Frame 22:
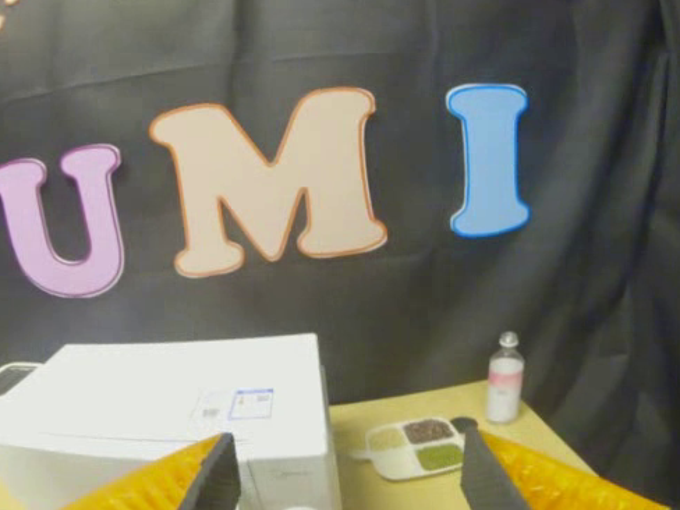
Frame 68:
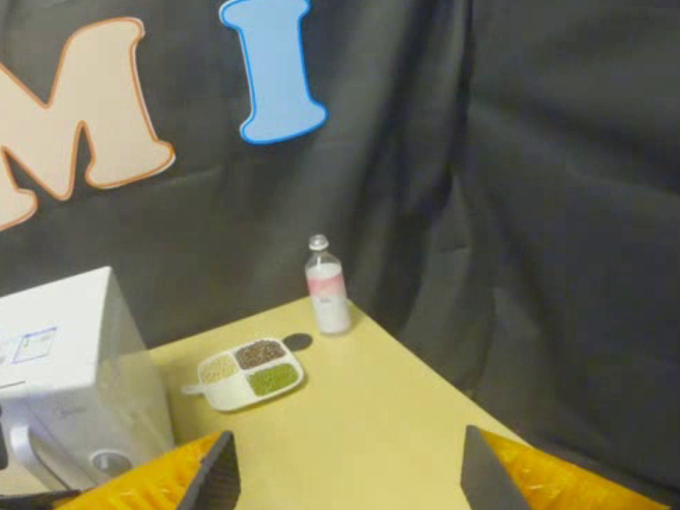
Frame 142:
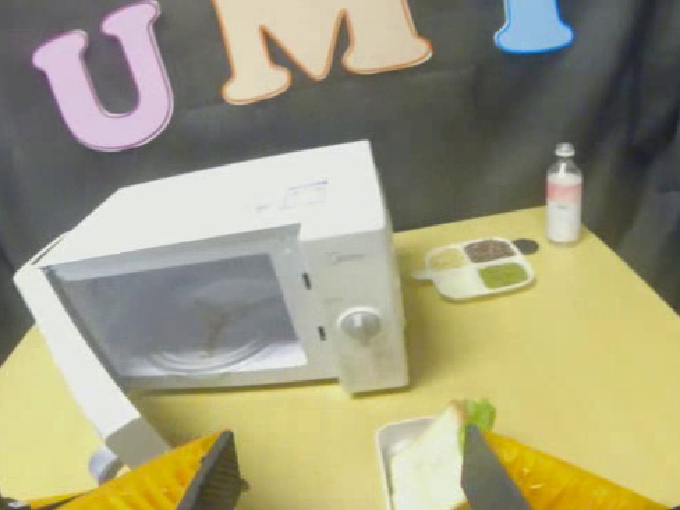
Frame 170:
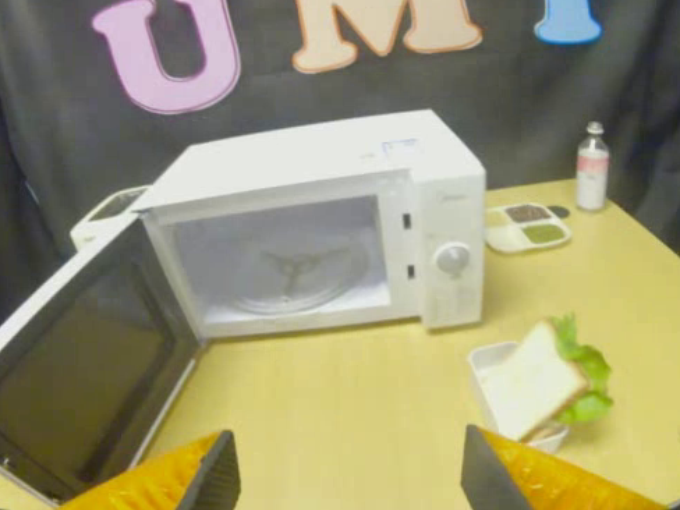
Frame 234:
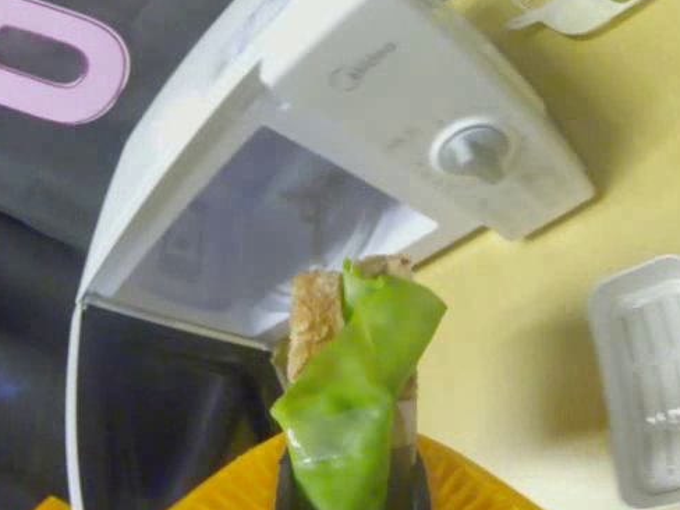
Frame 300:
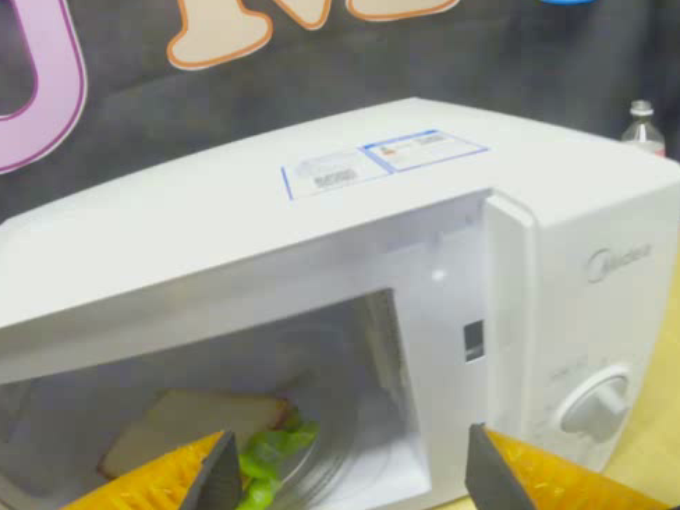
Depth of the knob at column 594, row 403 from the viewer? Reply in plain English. It's about 6.9 inches away.
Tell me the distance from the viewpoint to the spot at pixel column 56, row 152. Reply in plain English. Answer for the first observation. The spot at pixel column 56, row 152 sits about 25.8 inches away.
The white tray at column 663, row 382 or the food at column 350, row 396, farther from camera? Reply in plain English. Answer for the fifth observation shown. That's the white tray.
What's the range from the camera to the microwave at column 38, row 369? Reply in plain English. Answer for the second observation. Approximately 14.1 inches.
